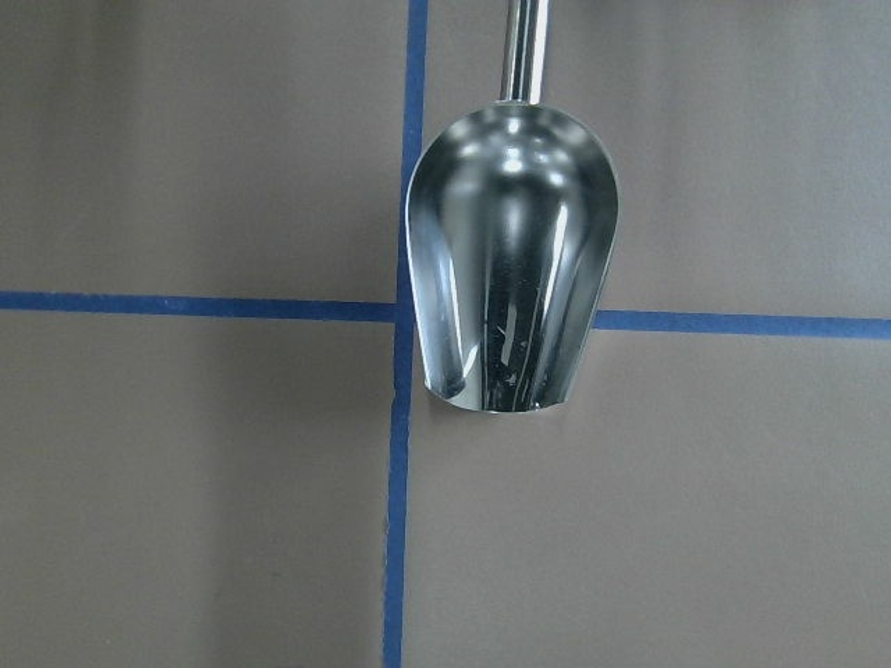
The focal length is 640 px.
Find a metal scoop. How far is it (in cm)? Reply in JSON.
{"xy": [513, 266], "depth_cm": 30.6}
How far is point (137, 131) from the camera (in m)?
0.344
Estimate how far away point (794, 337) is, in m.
0.328
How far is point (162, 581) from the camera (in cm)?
34.1
